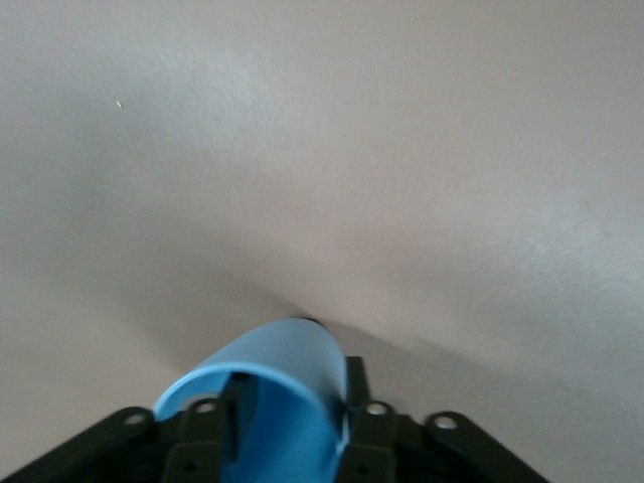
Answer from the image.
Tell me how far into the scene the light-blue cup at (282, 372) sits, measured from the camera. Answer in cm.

Maybe 14.0 cm.

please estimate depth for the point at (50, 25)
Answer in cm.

Around 23.2 cm.

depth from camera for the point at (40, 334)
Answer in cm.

The camera is 26.5 cm from the point at (40, 334).

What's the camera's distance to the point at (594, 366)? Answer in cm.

I'd say 21.8 cm.

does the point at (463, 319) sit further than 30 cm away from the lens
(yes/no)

No.

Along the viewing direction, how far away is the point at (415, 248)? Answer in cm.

Depth: 22.2 cm.

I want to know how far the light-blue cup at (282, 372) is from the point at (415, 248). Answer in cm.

Best guess: 11.5 cm.

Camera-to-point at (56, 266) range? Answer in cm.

About 25.5 cm.

